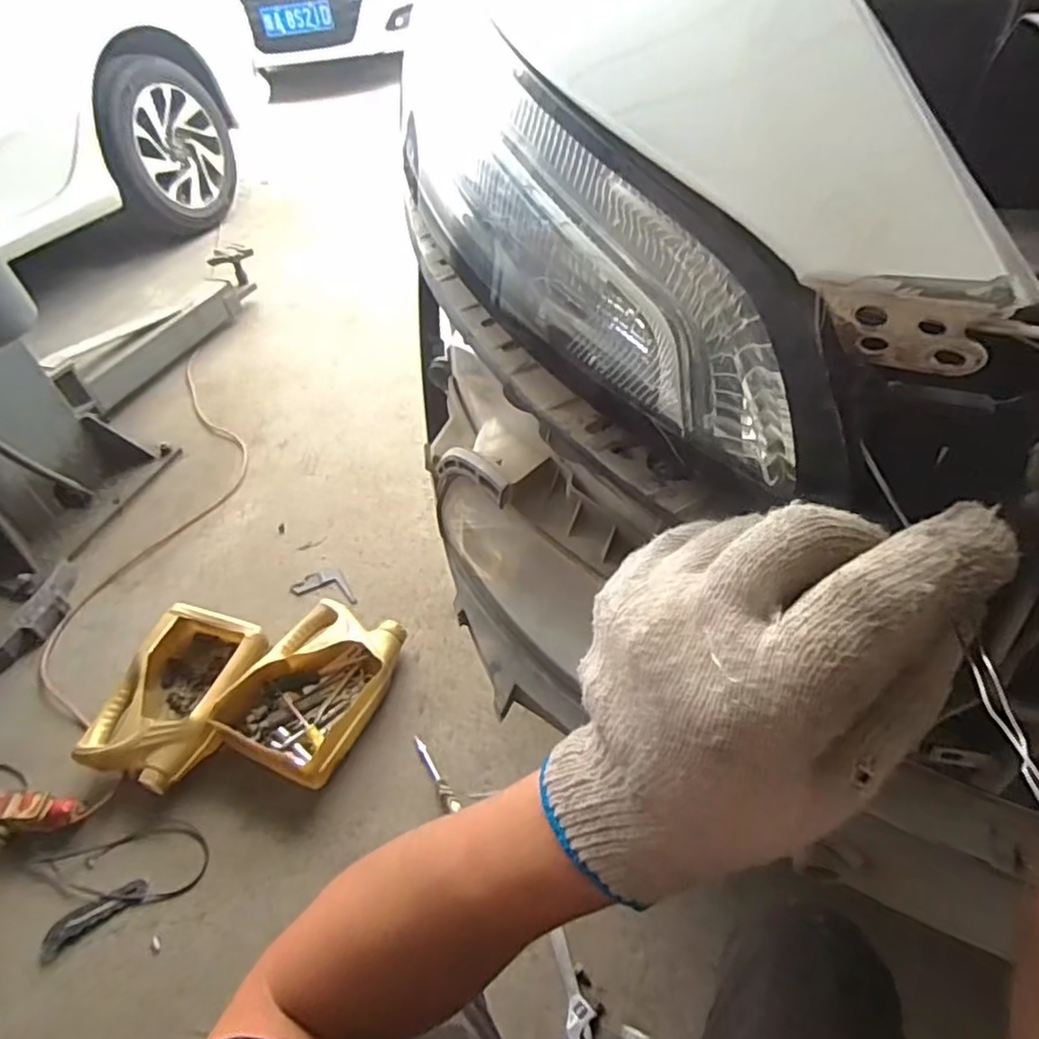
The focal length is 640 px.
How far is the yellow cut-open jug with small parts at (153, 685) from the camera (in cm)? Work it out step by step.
Edge pixels: (234, 618), (128, 775)
Actual size ≈ 32.3 cm
Size in the image = √((234 − 128)² + (775 − 618)²) = 189 px
Distance = focal length × actual size ÷ size in the image = 640 × 32.3 ÷ 189 = 109.4 cm
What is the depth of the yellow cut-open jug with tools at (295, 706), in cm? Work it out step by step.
Edge pixels: (392, 620), (283, 778)
Actual size ≈ 33.1 cm
Size in the image = √((392 − 283)² + (778 − 620)²) = 192 px
Distance = focal length × actual size ÷ size in the image = 640 × 33.1 ÷ 192 = 110.3 cm
